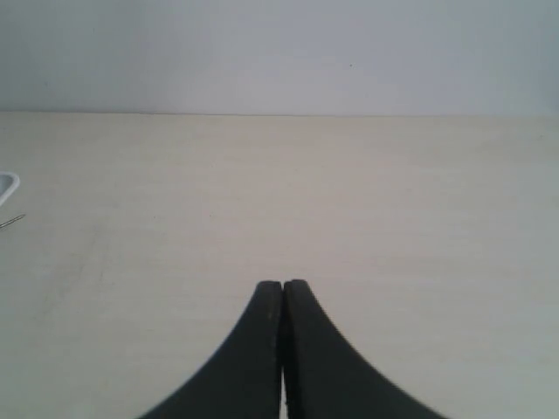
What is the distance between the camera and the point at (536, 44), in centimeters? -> Approximately 60.3 cm
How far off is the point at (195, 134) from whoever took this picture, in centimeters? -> Approximately 61.8 cm
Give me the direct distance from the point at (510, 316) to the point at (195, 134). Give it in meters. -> Approximately 0.445 m
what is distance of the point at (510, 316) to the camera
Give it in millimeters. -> Approximately 350 mm
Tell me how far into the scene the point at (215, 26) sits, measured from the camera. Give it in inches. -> Approximately 23.5 in
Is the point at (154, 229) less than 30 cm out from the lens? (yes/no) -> No
